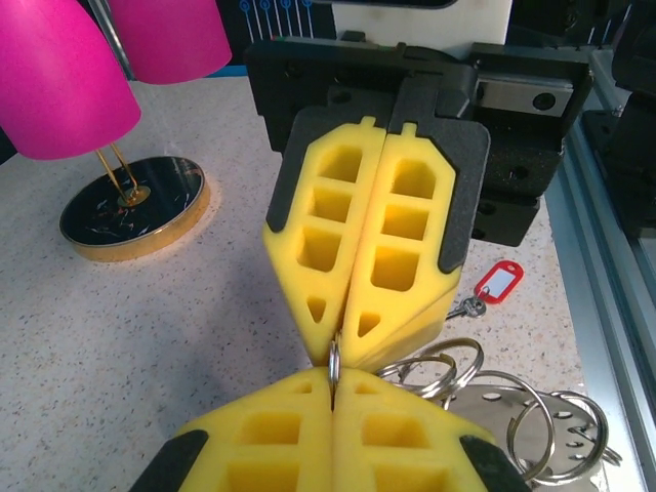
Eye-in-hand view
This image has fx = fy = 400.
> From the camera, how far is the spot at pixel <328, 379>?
About 0.083 metres from the camera.
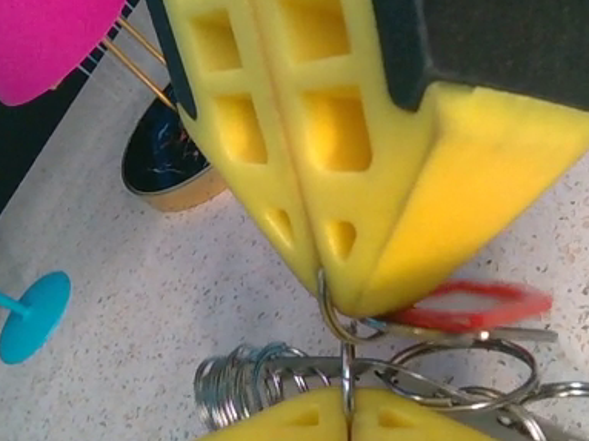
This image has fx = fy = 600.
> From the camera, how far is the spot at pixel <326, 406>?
About 0.084 metres from the camera.
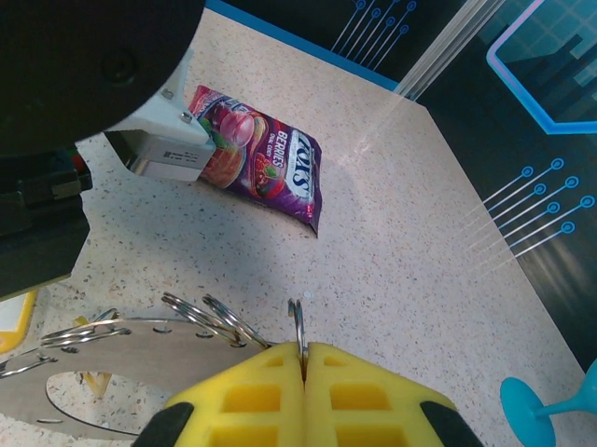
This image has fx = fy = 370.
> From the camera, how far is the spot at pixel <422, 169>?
About 0.592 metres from the camera.
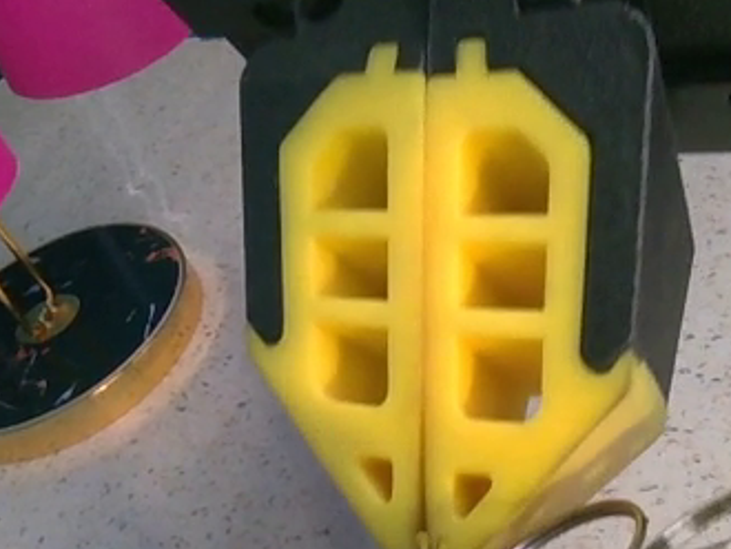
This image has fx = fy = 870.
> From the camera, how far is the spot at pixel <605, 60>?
About 0.092 metres from the camera.
